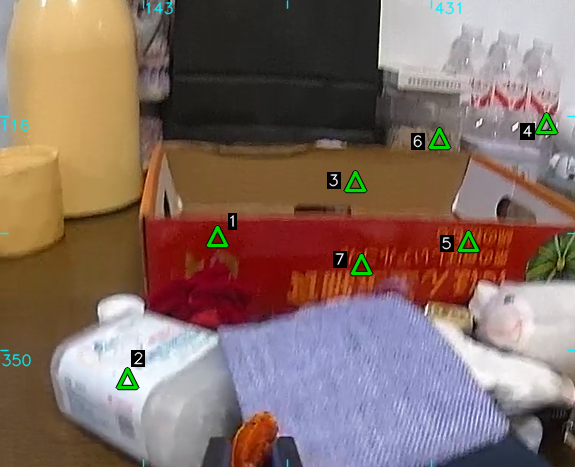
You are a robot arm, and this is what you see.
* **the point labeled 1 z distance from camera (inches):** 12.7
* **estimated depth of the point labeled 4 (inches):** 31.2
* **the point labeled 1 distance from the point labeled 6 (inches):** 18.7
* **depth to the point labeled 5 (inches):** 14.0
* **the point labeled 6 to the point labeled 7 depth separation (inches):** 14.5
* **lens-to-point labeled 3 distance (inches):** 22.3
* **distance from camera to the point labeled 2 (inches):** 8.5
